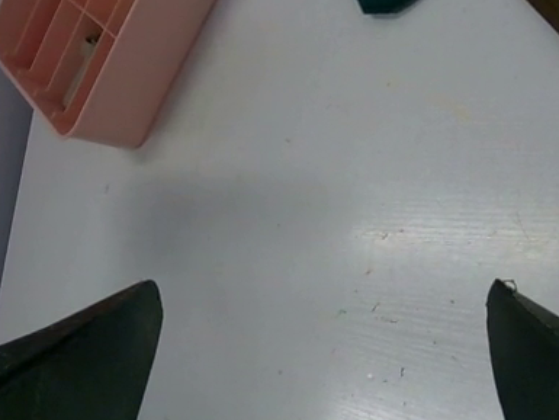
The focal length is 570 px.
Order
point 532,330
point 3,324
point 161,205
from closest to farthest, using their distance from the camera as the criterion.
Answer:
point 532,330, point 161,205, point 3,324

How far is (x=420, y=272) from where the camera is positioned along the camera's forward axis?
15.98 inches

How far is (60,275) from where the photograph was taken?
73.3 centimetres

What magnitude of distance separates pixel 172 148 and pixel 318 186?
0.211 m

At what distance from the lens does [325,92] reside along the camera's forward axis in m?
0.497

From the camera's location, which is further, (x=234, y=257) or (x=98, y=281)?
(x=98, y=281)

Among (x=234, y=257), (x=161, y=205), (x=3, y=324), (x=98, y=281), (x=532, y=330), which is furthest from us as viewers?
(x=3, y=324)

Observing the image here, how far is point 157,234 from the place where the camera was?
24.32 inches

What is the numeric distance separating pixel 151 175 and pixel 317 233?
0.806ft

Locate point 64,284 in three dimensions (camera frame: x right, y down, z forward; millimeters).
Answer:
(-260, 91, 722)

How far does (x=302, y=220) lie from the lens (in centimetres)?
49.0

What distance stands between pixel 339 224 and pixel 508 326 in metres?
0.340

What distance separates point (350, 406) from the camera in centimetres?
42.5

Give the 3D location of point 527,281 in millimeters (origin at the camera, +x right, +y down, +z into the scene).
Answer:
(161, 46, 354)

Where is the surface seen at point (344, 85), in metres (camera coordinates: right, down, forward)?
(0.056, -0.106, 0.485)

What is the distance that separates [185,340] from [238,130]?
21.0 centimetres

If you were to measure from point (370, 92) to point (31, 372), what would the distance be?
40.8cm

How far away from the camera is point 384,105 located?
1.490ft

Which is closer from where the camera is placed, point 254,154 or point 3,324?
point 254,154

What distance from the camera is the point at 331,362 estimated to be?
1.456 ft

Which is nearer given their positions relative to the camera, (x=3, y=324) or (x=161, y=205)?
(x=161, y=205)

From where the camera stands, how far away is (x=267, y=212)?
0.518m

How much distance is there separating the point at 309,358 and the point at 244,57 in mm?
301
